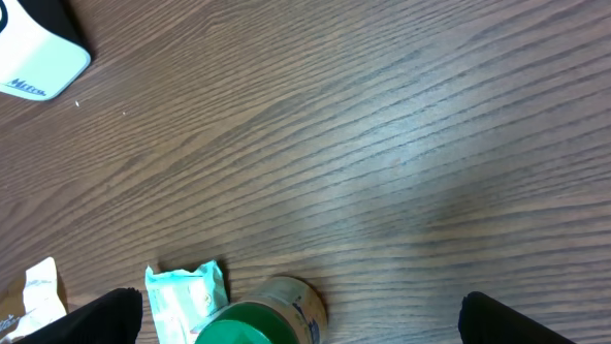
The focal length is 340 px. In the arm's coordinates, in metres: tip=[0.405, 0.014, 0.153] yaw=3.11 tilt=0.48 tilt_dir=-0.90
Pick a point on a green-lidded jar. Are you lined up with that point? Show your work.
Green-lidded jar: pixel (264, 337)
Where the gripper would land: (371, 219)
Offset right in the picture ≈ -0.048 m
Offset up in the picture ≈ -0.057 m
Picture right, in the arm's axes = (cos(yaw), sin(yaw)) = (cos(3.11), sin(3.11)) = (-1.000, 0.032)
Picture up, in the arm's axes = (-sin(yaw), cos(yaw)) = (-0.032, -1.000)
Move = offset right × picture right + offset up × picture up = -0.048 × (-1.000, 0.032) + (-0.057) × (-0.032, -1.000) = (0.050, 0.055) m
New position = tip + move = (0.405, 0.014) + (0.050, 0.055) = (0.455, 0.069) m
Distance to move = √(0.050² + 0.055²) = 0.074 m
Lined up (within 0.02 m)? 0.074 ≥ 0.02, so no
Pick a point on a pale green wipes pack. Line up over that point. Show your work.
Pale green wipes pack: pixel (186, 293)
Where the gripper would land: (371, 219)
Offset right in the picture ≈ -0.145 m
Offset up in the picture ≈ -0.067 m
Picture right, in the arm's axes = (cos(yaw), sin(yaw)) = (cos(3.11), sin(3.11)) = (-1.000, 0.032)
Picture up, in the arm's axes = (-sin(yaw), cos(yaw)) = (-0.032, -1.000)
Move = offset right × picture right + offset up × picture up = -0.145 × (-1.000, 0.032) + (-0.067) × (-0.032, -1.000) = (0.147, 0.062) m
New position = tip + move = (0.405, 0.014) + (0.147, 0.062) = (0.552, 0.076) m
Distance to move = √(0.147² + 0.062²) = 0.160 m
Lined up before the move (within 0.02 m)? 0.160 ≥ 0.02, so no
